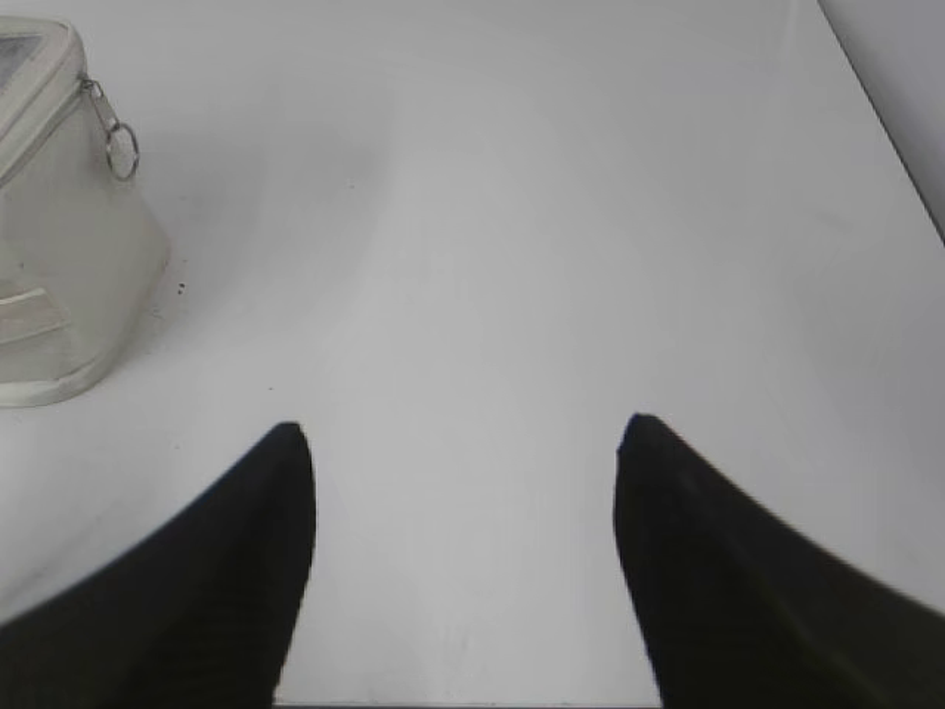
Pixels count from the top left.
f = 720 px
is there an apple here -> no
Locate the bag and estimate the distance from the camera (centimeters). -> column 67, row 266, 32.2 cm
